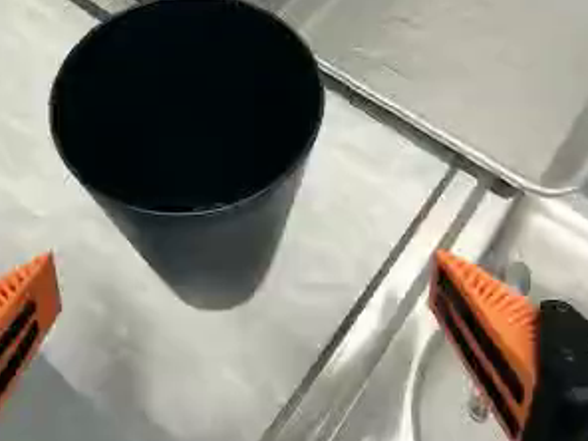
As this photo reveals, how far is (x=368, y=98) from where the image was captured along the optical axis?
0.353 meters

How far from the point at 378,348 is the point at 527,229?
33.1cm

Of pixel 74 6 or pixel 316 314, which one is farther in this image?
pixel 74 6

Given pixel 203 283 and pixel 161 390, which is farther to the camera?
pixel 161 390

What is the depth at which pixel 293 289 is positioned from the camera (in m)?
0.297

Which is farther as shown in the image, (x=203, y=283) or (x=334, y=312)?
(x=334, y=312)

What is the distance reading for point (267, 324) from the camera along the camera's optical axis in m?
0.288

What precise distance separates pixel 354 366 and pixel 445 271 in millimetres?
126

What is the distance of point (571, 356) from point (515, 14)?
1.158 ft

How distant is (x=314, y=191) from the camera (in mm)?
321

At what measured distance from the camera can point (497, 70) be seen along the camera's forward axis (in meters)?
0.367

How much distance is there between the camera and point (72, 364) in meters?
0.271

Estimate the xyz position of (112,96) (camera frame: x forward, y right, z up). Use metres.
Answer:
(0.173, -0.070, 0.048)

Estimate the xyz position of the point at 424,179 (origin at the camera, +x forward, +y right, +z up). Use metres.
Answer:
(0.332, 0.087, 0.029)

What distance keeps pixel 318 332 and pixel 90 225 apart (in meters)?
0.158

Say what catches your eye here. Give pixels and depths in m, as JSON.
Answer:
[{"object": "flat metal tray", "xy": [499, 6], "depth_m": 0.395}, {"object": "cup", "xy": [191, 149], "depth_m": 0.238}]

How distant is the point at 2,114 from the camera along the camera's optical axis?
1.050 ft

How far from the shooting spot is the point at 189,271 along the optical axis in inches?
7.55
